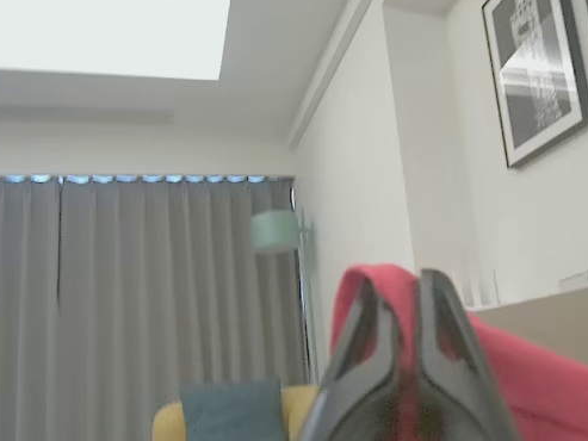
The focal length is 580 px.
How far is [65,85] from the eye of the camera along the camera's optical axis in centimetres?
342.2

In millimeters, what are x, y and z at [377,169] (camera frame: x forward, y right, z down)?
(2439, 352, -214)

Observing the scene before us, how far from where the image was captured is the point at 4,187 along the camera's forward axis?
12.429ft

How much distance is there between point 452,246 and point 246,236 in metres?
2.093

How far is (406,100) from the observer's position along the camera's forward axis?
2.231 m

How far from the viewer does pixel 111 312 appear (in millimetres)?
3694

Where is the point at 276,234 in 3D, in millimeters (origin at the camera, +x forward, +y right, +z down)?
(3420, -93, 80)

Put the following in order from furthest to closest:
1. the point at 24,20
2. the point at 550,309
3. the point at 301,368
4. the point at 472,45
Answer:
the point at 301,368 > the point at 24,20 > the point at 472,45 > the point at 550,309

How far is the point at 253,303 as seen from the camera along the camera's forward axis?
3872 mm

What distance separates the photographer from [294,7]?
2.736 meters

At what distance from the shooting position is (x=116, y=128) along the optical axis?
3.950 metres

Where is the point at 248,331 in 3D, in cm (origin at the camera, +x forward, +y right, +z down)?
(381.8, -27.8, 71.5)

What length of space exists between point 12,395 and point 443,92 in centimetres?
285.8

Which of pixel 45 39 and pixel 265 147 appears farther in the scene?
pixel 265 147

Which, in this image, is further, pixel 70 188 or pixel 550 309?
pixel 70 188

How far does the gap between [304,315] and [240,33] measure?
5.826 ft

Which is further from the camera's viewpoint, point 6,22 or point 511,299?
point 6,22

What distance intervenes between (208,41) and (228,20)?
255 mm

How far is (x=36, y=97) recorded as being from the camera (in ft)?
11.652

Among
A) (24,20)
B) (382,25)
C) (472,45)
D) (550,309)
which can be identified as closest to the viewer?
(550,309)

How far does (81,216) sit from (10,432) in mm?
1273

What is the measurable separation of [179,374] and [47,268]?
989 mm

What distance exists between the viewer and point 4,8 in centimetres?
287.6
